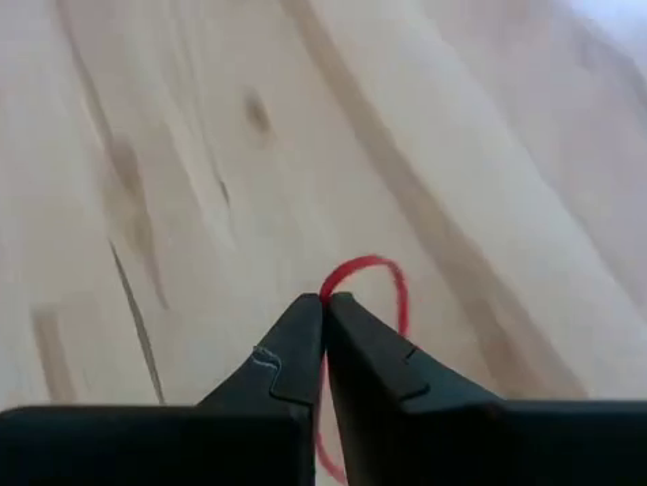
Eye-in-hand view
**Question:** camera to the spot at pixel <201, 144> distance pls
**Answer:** 201 mm.

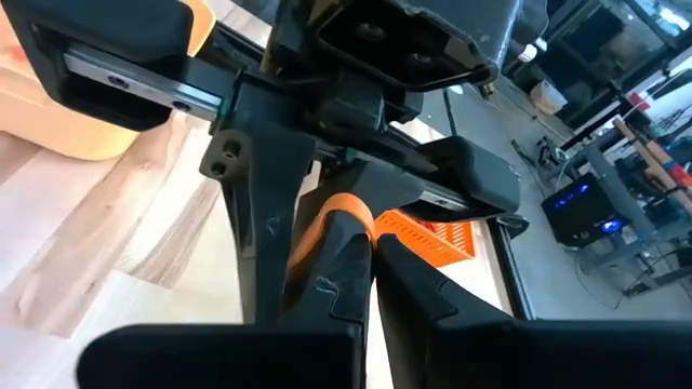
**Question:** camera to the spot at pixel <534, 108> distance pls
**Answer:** 4866 mm.

